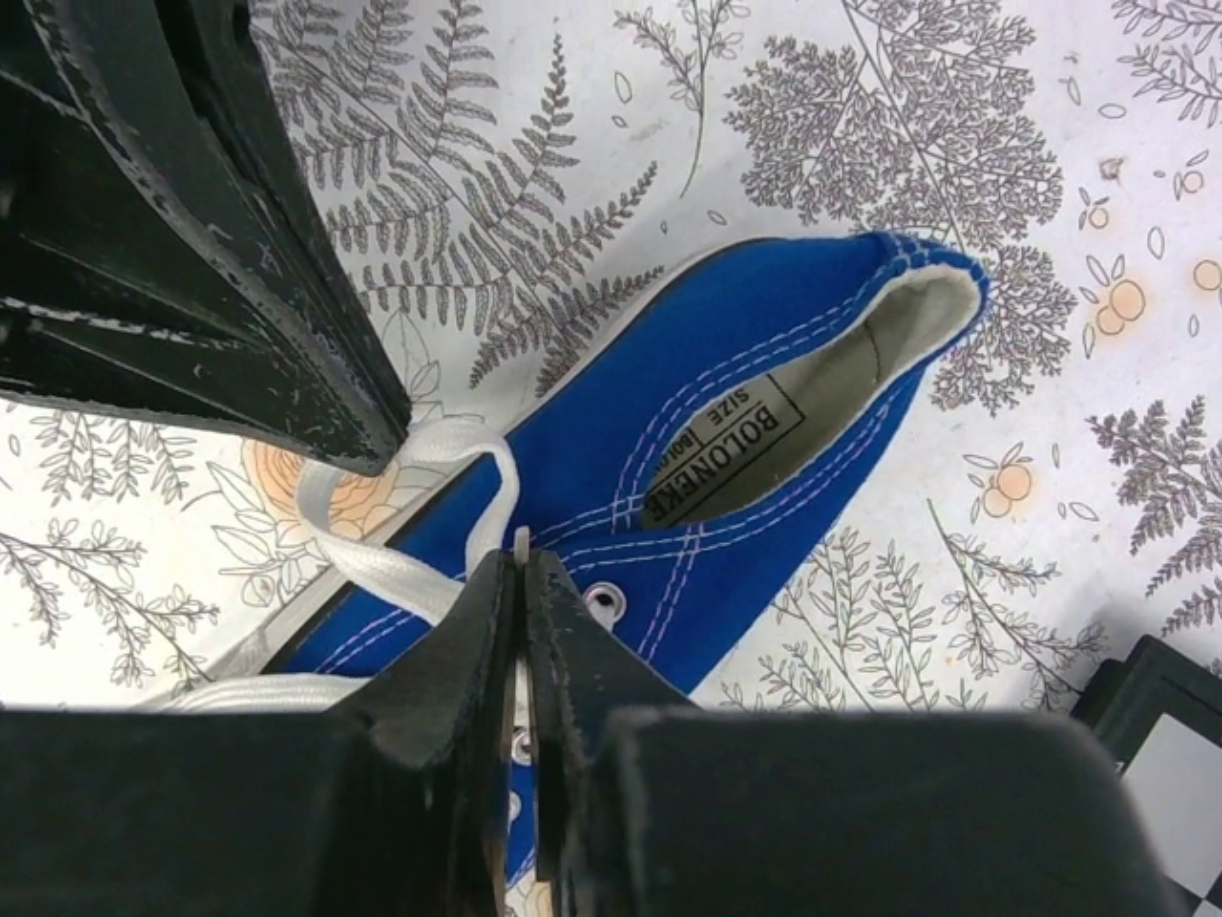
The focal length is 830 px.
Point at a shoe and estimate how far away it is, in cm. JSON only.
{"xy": [699, 447], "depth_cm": 20.6}
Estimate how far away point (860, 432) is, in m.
0.16
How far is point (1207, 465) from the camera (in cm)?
23.2
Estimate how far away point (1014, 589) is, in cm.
23.2
